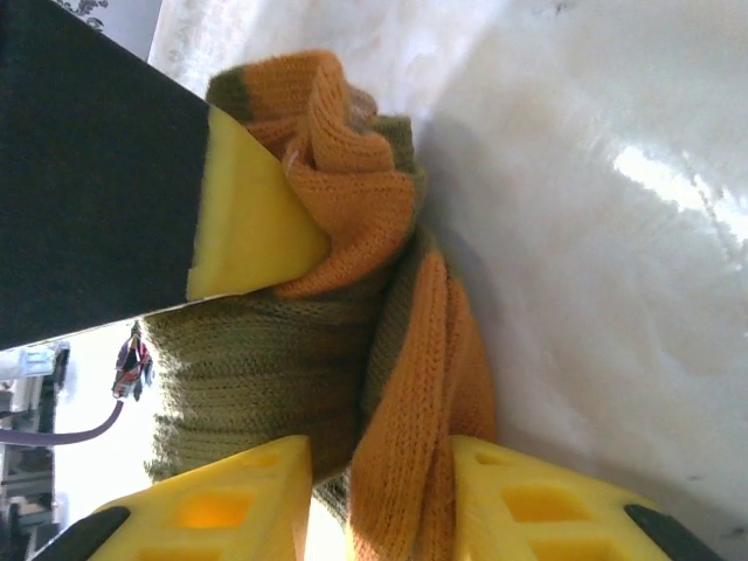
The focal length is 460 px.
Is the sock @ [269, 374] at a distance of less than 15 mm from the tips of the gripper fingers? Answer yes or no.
No.
